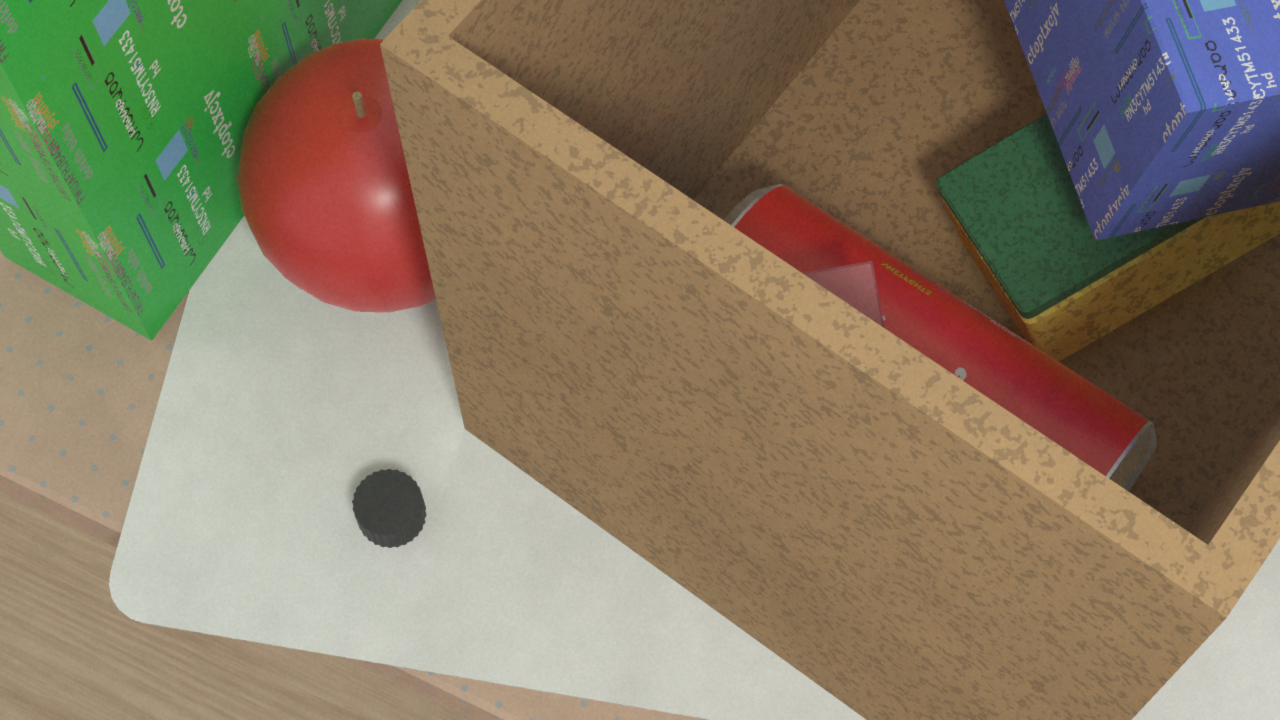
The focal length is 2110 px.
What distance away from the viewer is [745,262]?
0.410 meters

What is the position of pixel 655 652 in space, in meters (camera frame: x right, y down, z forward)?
(0.004, 0.084, 0.606)

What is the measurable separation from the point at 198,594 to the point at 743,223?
191 mm

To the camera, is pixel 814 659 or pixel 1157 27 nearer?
pixel 1157 27

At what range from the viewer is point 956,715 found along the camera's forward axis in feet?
1.766

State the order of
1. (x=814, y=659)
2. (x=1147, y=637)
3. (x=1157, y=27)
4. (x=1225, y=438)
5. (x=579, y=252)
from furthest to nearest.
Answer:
(x=1225, y=438), (x=814, y=659), (x=1157, y=27), (x=579, y=252), (x=1147, y=637)

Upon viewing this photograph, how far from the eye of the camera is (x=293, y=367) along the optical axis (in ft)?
2.100

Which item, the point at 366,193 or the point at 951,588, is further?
the point at 366,193

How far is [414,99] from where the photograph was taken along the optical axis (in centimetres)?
44.2

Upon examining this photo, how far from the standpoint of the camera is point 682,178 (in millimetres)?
634

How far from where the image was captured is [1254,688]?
60.1 centimetres

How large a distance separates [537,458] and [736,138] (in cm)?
12.6

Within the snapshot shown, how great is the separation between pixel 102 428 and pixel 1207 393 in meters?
0.332

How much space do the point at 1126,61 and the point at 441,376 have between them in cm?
22.7

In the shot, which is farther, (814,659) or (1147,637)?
(814,659)

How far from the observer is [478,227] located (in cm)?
47.9

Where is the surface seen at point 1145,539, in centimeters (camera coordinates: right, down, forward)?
(9.3, 3.3, 38.8)

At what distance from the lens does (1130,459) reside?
1.859ft

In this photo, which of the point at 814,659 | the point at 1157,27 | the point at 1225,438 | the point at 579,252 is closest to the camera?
the point at 579,252

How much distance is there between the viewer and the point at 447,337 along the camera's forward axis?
567 millimetres

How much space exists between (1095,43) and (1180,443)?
0.142 metres

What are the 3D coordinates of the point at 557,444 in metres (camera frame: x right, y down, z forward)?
(-0.023, 0.023, 0.580)

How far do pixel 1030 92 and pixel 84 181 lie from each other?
0.298 m
